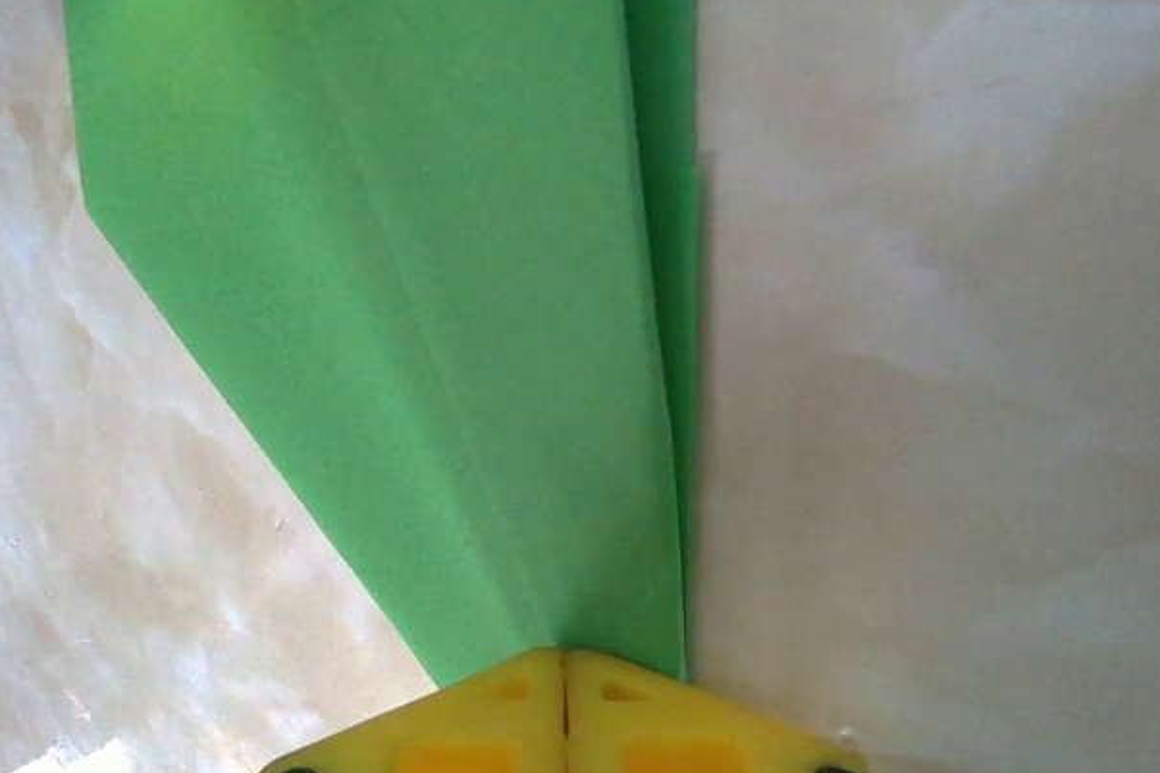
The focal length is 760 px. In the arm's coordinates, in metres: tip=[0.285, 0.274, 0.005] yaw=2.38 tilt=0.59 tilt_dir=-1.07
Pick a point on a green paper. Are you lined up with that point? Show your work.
Green paper: pixel (357, 143)
Where the gripper would land: (575, 688)
Offset right in the image: about -0.027 m
Offset up in the image: about 0.065 m
Image right, in the arm's axes = (cos(yaw), sin(yaw)) = (cos(2.38), sin(2.38)) = (-0.724, 0.690)
Image up, in the arm's axes = (-sin(yaw), cos(yaw)) = (-0.690, -0.724)
Move = offset right * image right + offset up * image up = -0.027 * (-0.724, 0.690) + 0.065 * (-0.690, -0.724) = (-0.025, -0.066) m
Target = tip + move = (0.285, 0.274) + (-0.025, -0.066) = (0.260, 0.208) m
Distance to move = sqrt((-0.025)^2 + (-0.066)^2) = 0.071 m
Lined up (within 0.02 m)? 0.071 >= 0.02, so no
